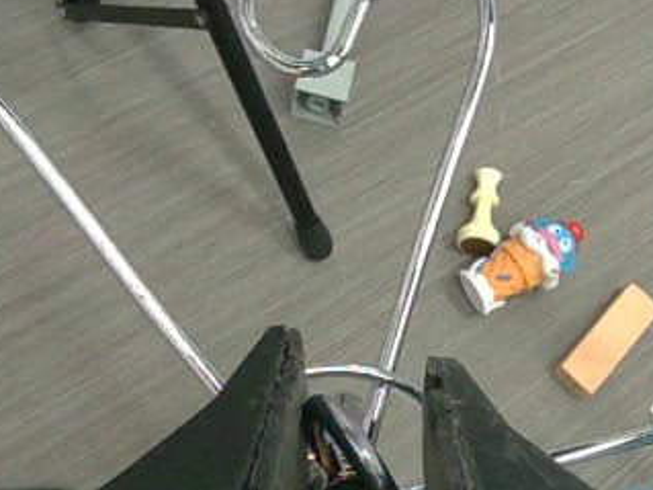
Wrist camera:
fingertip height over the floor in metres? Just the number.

0.34

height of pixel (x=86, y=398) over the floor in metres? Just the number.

0.00

